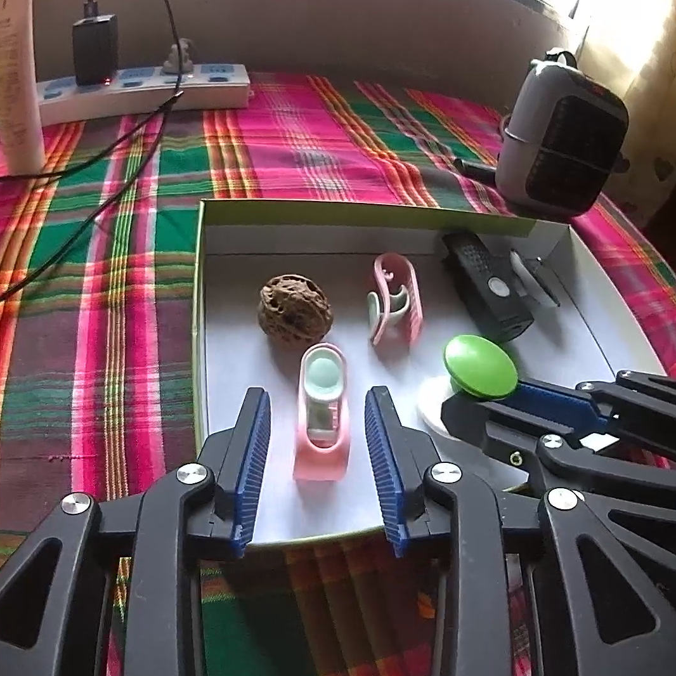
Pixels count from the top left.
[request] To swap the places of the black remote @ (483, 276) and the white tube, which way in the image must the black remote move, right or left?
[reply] left
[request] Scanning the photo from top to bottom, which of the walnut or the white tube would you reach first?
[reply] the white tube
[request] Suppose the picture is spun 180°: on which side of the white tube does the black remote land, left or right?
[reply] left
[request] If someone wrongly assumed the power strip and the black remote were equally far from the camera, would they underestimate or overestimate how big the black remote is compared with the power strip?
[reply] overestimate
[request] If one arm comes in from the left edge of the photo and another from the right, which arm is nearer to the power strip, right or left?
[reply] left
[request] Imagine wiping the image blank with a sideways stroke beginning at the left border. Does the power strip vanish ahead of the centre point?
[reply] yes
